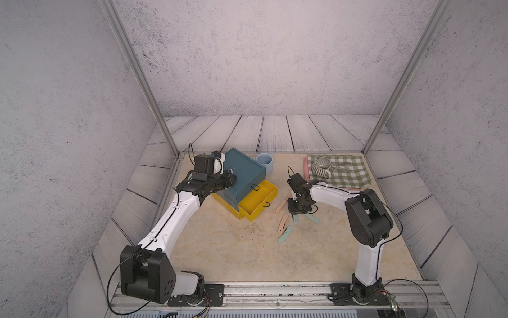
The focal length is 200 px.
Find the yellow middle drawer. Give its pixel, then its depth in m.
(257, 204), 0.843 m
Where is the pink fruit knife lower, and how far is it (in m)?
(284, 219), 0.941 m
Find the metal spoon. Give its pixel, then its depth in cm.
(346, 167), 115.3 cm
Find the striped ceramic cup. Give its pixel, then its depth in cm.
(321, 166), 114.4 cm
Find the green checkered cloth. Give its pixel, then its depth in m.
(348, 171), 1.112 m
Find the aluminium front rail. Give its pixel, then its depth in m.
(318, 297), 0.746 m
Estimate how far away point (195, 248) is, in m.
0.868
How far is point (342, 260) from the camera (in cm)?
83.6
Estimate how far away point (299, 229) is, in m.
0.917
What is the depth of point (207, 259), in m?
0.838
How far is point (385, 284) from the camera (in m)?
0.744
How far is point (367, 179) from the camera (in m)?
1.049
